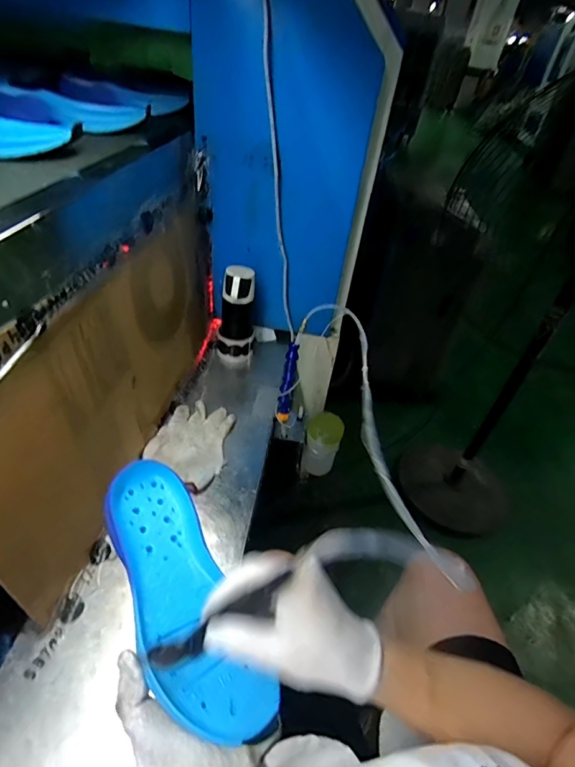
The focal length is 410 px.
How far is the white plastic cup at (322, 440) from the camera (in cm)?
89.5
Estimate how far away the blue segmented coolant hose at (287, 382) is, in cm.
78.9
